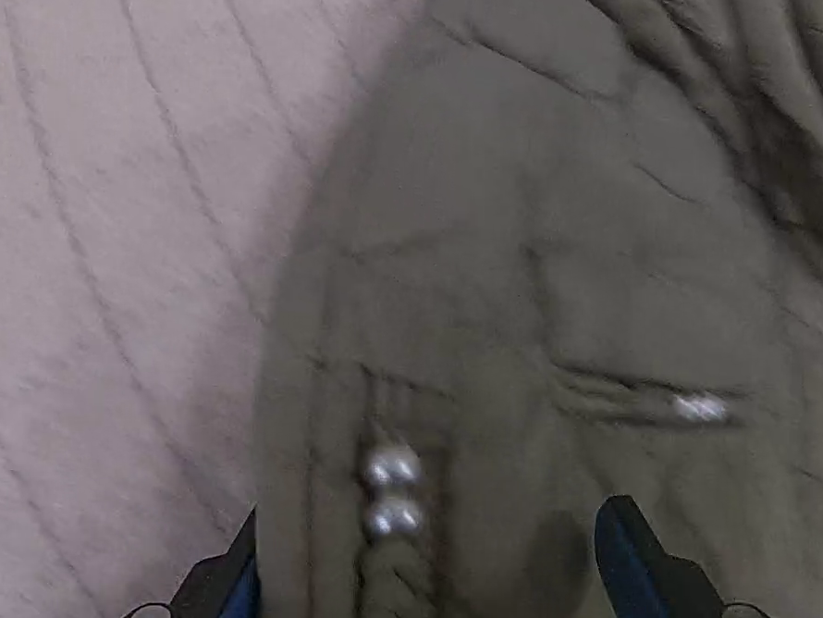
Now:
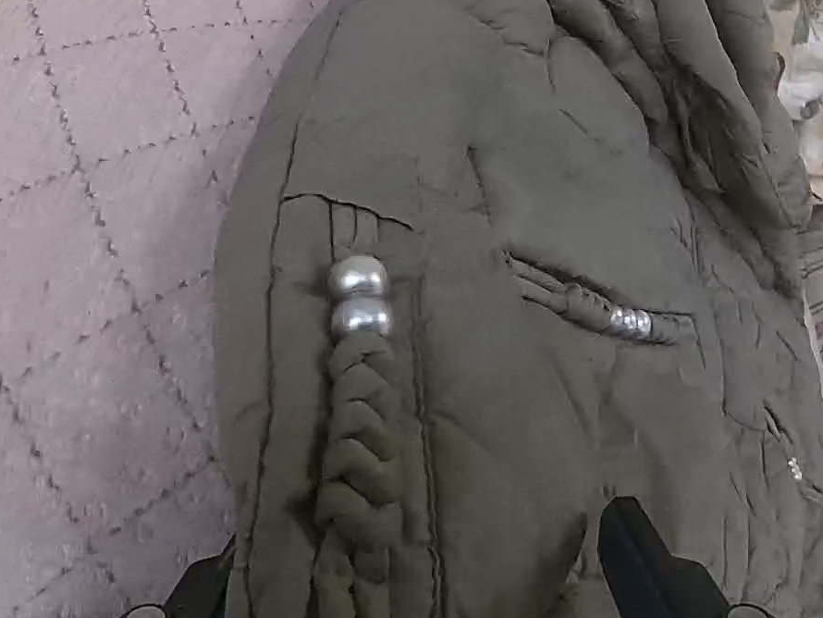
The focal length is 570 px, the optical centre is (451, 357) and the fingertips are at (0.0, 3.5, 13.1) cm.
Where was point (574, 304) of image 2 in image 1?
[636, 407]
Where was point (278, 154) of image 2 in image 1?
[313, 296]
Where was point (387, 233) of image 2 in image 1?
[422, 403]
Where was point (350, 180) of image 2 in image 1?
[388, 341]
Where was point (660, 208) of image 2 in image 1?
[741, 256]
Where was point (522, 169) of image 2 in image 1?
[587, 260]
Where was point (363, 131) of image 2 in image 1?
[414, 264]
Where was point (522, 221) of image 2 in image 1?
[584, 327]
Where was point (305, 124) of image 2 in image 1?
[343, 258]
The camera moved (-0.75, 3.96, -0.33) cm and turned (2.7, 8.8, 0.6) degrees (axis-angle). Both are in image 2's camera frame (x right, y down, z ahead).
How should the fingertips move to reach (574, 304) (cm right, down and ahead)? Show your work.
Same point in image 1: (636, 407)
Lens distortion: small
Corrected for the turn = (636, 407) rotated by (-2.7, -8.8, -0.6) degrees = (544, 430)
Disparity in y = 430 - 304 = 126 px
Pixels from centre = 430 - 357 = 73 px
Depth = (focal length · move down - pixels from centre · move ahead) / disparity = (570 · 3.96 - 73 · (-0.33)) / 126 = (2257.2 - (-24.09)) / 126 = 2281.29 / 126 = 18.1 cm
Right of the camera = (x - centre x) · depth / focal length = (574 - 451) · 18.1 / 570 = 3.9 cm
Down from the camera = (y - centre y) · depth / focal length = (304 - 357) · 18.1 / 570 = -1.7 cm
Offset = (right, down, depth) - fingertips = (3.9, -1.7, 18.1) - (0.0, 3.5, 13.1) = (3.9, -5.2, 5.0) cm
If I closed now, would that point be between the fingertips? no
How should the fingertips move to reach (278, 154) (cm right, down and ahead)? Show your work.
Same point in image 1: (313, 296)
Lens distortion: too large to triangulate
Depth ≈ 11.3 cm
Right of the camera ≈ -3.7 cm
Down from the camera ≈ -4.4 cm
Offset = (right, down, depth) - fingertips = (-3.7, -4.4, 11.3) - (0.0, 3.5, 13.1) = (-3.7, -7.9, -1.8) cm
If I closed now, would that point be between the fingertips? no
